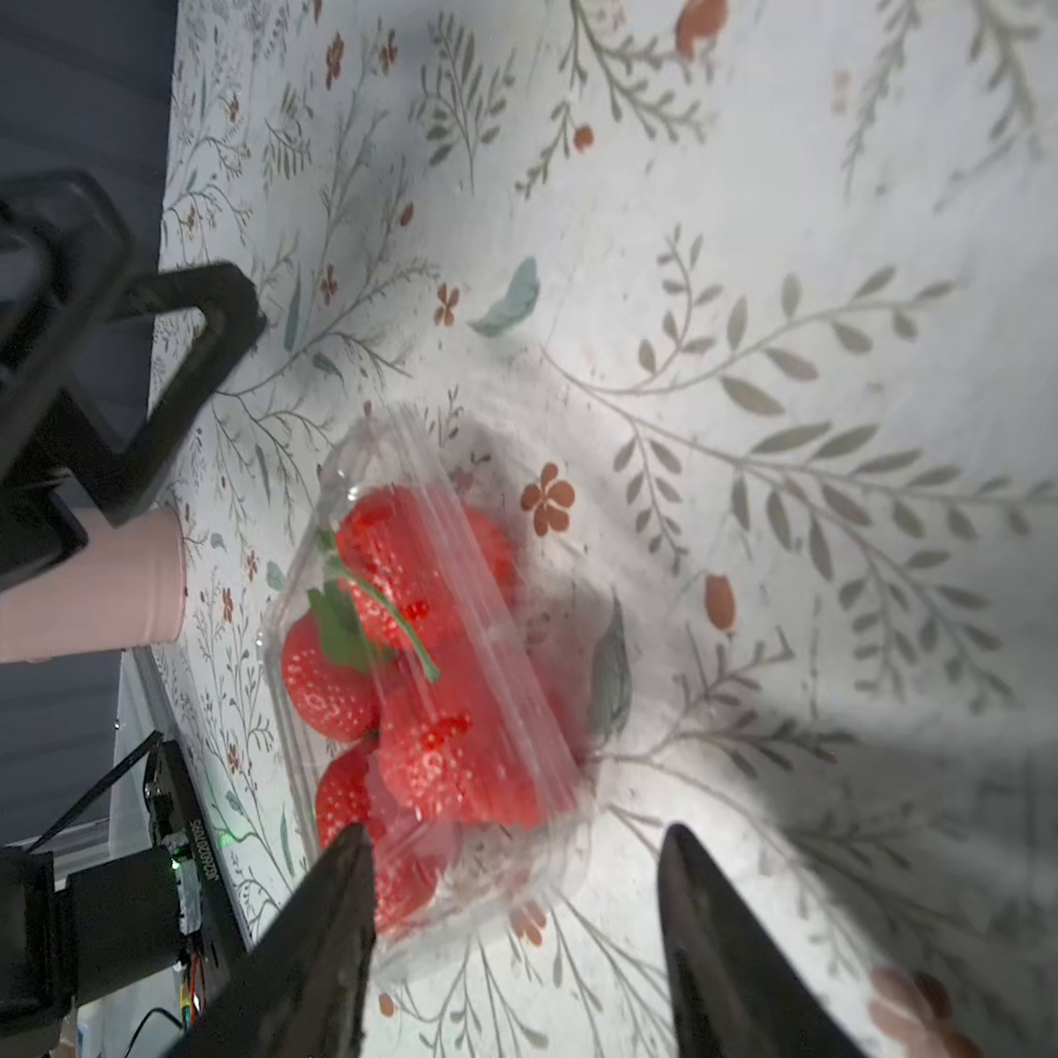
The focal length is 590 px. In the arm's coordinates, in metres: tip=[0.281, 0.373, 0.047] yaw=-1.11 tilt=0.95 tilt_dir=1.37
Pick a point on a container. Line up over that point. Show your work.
Container: at (467, 784)
Going straight down, the gripper lands at: (523, 857)
Offset right in the image: about -0.023 m
Offset up in the image: about 0.004 m
Image right, in the arm's axes = (cos(yaw), sin(yaw)) = (cos(-1.11), sin(-1.11)) = (0.445, -0.896)
Image up, in the arm's axes = (-sin(yaw), cos(yaw)) = (0.896, 0.445)
Move = offset right * image right + offset up * image up = -0.023 * (0.445, -0.896) + 0.004 * (0.896, 0.445) = (-0.007, 0.022) m
Target = tip + move = (0.281, 0.373) + (-0.007, 0.022) = (0.274, 0.395) m
Distance to move = sqrt((-0.007)^2 + 0.022^2) = 0.023 m
Lined up already (within 0.02 m)? 0.023 >= 0.02, so no
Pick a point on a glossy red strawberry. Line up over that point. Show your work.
Glossy red strawberry: at (309, 670)
Going straight down, the gripper lands at: (523, 857)
Offset right in the image: about -0.077 m
Offset up in the image: about 0.018 m
Image right, in the arm's axes = (cos(yaw), sin(yaw)) = (cos(-1.11), sin(-1.11)) = (0.445, -0.896)
Image up, in the arm's axes = (-sin(yaw), cos(yaw)) = (0.896, 0.445)
Move = offset right * image right + offset up * image up = -0.077 * (0.445, -0.896) + 0.018 * (0.896, 0.445) = (-0.018, 0.077) m
Target = tip + move = (0.281, 0.373) + (-0.018, 0.077) = (0.263, 0.450) m
Distance to move = sqrt((-0.018)^2 + 0.077^2) = 0.079 m
Lined up already (within 0.02 m)? 0.079 >= 0.02, so no
